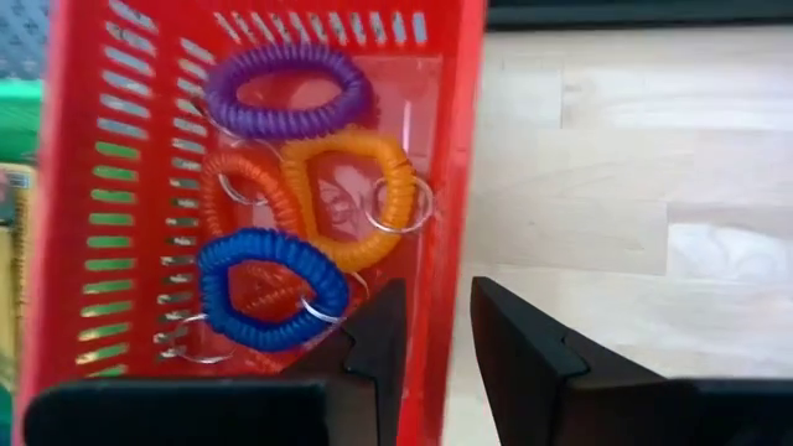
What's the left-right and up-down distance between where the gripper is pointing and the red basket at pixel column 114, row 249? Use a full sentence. For a straight-on approach to the red basket, shift the end effector 10.0 centimeters to the left and 0.4 centimeters up.
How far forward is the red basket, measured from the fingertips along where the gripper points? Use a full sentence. The red basket lies ahead of the gripper tips, along the gripper axis, by 1.8 centimeters.
